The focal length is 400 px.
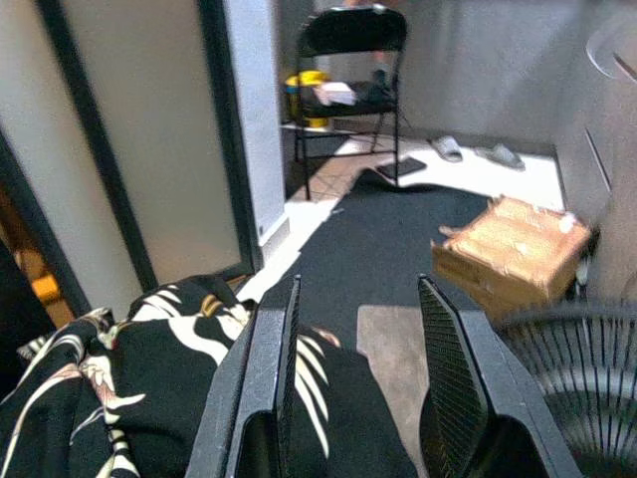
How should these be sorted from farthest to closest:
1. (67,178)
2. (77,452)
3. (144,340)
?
(67,178) > (144,340) > (77,452)

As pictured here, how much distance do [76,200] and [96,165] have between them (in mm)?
88

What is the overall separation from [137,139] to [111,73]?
146mm

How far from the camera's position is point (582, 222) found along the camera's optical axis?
108.2 cm

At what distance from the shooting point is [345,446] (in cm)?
24.4

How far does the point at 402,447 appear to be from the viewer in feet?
0.827

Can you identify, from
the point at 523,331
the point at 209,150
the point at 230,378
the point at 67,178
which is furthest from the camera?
the point at 209,150

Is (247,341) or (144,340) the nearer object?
(247,341)

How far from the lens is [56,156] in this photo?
80.5 centimetres

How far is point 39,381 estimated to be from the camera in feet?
0.860

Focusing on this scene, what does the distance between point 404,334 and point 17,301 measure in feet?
2.860

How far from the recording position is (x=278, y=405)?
6.9 cm

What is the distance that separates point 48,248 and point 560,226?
123.1 cm

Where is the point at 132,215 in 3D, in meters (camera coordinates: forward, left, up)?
(0.982, 0.455, 0.043)

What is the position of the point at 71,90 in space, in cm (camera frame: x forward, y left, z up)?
(80.9, 49.9, 28.8)

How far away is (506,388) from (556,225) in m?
1.184

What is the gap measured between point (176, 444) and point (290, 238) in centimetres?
120.2

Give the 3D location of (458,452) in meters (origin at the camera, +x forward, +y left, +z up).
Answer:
(0.082, -0.028, -0.044)

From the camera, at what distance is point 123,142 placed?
907 mm

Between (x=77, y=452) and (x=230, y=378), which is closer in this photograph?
(x=230, y=378)

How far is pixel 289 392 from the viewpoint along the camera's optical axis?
0.080 m

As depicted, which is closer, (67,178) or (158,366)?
(158,366)

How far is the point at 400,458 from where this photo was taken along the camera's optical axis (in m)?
0.245
